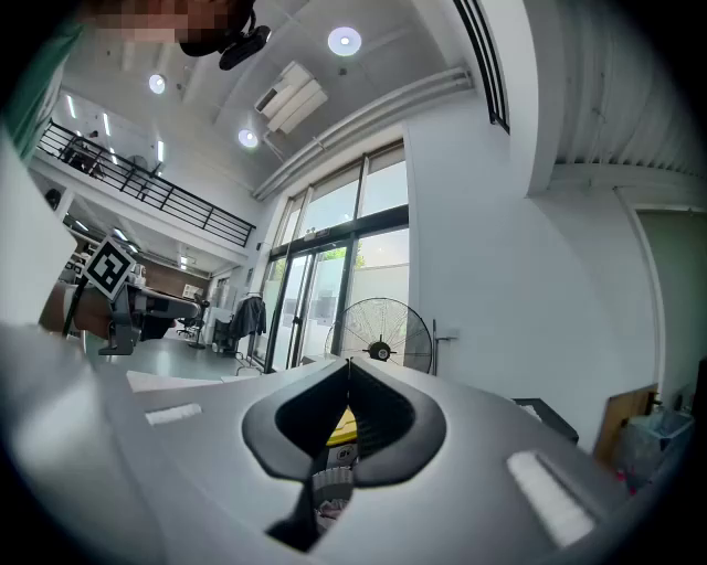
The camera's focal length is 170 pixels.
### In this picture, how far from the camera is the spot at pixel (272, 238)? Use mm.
Estimated at 4101 mm.

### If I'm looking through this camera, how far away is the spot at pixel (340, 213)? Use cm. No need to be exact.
That's 292 cm.

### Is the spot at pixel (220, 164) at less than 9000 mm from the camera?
Yes.

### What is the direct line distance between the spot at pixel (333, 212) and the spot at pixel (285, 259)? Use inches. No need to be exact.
Somewhere around 57 in.

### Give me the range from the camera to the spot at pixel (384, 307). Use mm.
1238 mm, roughly.

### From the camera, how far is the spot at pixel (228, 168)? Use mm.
The depth is 3760 mm.

